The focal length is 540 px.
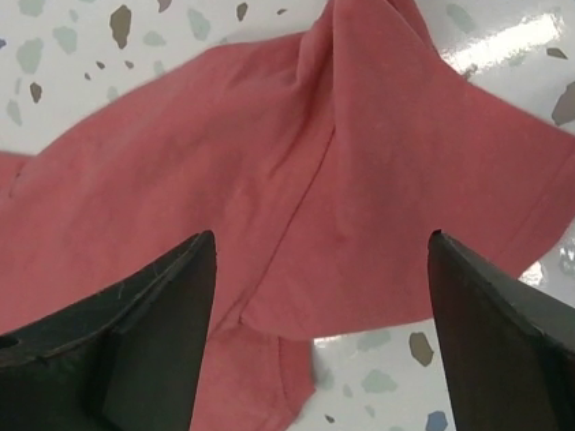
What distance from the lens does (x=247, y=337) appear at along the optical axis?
0.34 metres

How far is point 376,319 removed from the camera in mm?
303

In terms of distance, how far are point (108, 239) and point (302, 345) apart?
5.35 inches

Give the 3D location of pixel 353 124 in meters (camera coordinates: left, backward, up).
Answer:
(-0.032, -0.258, 0.044)

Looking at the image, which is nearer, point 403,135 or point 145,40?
point 403,135

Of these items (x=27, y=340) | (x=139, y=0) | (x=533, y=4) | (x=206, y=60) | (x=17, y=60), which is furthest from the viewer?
(x=17, y=60)

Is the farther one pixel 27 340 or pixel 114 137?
pixel 114 137

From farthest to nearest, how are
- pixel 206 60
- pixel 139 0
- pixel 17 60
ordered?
pixel 17 60 > pixel 139 0 > pixel 206 60

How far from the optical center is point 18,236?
36.7 centimetres

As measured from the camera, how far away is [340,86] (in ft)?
0.84

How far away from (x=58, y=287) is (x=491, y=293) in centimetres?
32.7

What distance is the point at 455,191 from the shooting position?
275 millimetres

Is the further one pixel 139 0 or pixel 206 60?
pixel 139 0

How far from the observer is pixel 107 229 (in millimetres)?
340

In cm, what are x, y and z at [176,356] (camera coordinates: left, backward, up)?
(2.3, -11.5, -2.9)

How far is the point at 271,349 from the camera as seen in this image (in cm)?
33.2

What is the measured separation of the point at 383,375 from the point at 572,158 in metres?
0.16

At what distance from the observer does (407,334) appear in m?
0.31

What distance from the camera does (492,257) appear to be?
28.1 centimetres

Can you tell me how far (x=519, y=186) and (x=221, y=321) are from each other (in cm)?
18.7

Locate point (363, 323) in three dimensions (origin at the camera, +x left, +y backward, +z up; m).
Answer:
(-0.043, -0.305, -0.061)

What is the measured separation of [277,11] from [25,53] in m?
0.17

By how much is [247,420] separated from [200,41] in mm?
233
